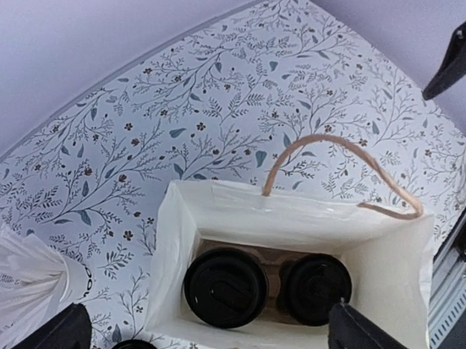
<question>How should I move, left or right, to get my gripper in line with the cream paper bag near (382,245)?
(A) right (B) left</question>
<answer>(A)</answer>
<question>I need the approach-axis distance from the fingertips to the cream paper bag near (382,245).
(A) 0.335 m (B) 0.138 m (C) 0.521 m (D) 0.215 m</question>
<answer>(B)</answer>
